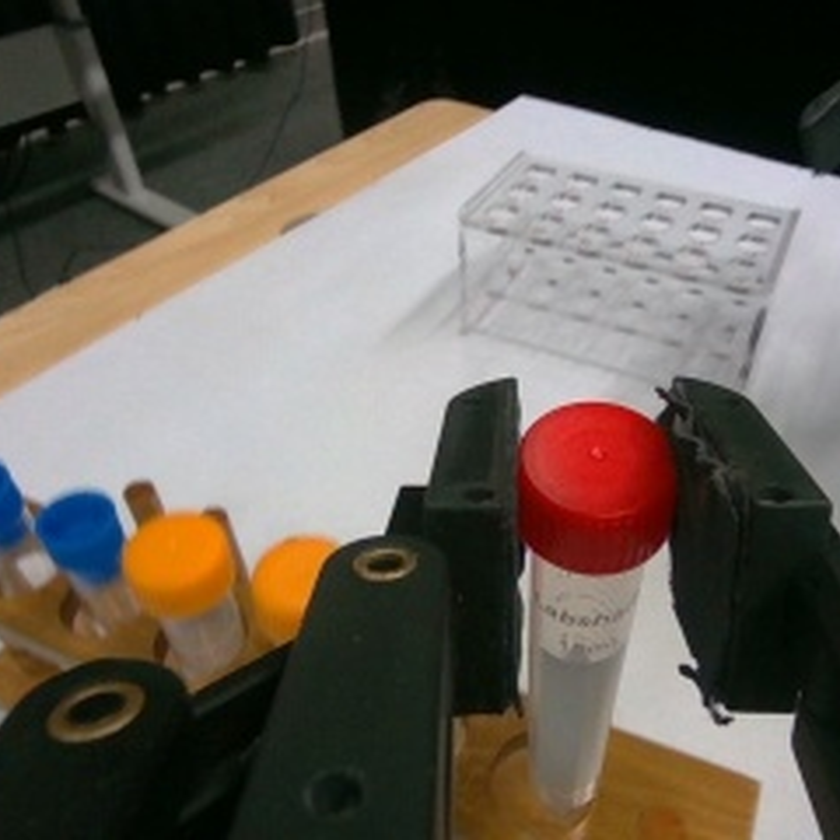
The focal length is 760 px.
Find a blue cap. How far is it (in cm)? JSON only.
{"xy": [82, 533], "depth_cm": 16.8}
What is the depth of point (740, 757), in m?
0.254
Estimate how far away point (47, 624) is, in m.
0.190
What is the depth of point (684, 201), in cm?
39.3
